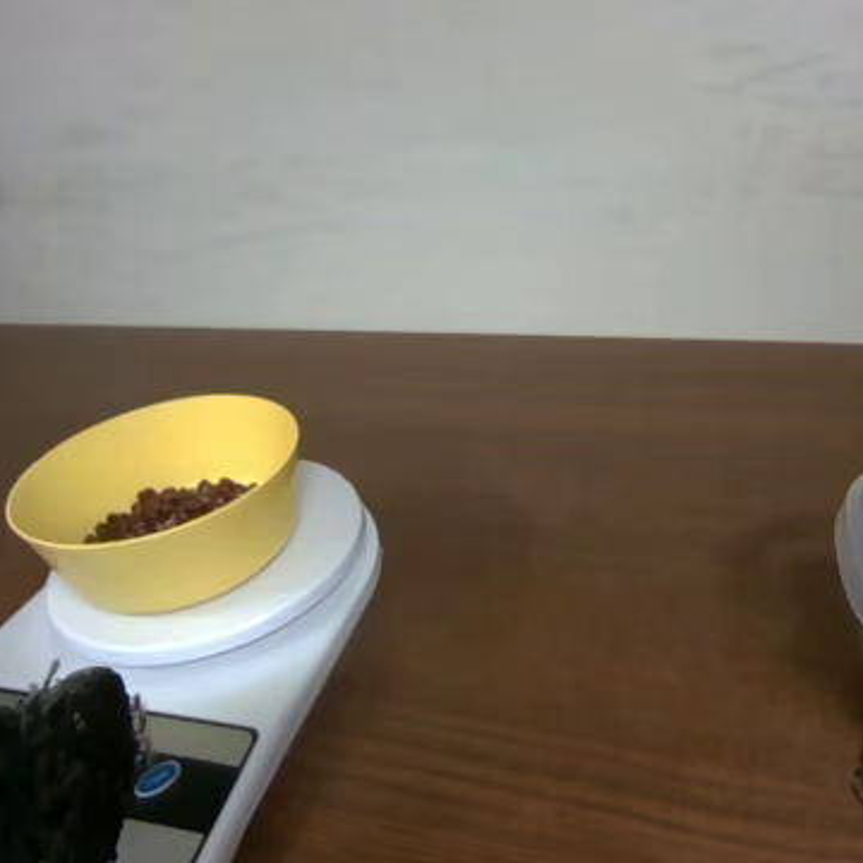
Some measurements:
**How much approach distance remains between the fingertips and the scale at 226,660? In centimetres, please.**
17.1 centimetres from the fingertips.

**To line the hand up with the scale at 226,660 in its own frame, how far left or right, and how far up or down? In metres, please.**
Move the gripper 0.115 metres left and 0.141 metres down.

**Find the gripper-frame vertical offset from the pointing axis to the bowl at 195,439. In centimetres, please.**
For the arm to point straight at the bowl at 195,439, its up/down shift in the end effector's frame is 9.4 centimetres down.

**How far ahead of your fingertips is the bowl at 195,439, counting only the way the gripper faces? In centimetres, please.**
I'd say 27.7 centimetres.

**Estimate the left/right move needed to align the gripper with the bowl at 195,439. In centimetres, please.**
That's 15.9 centimetres left.

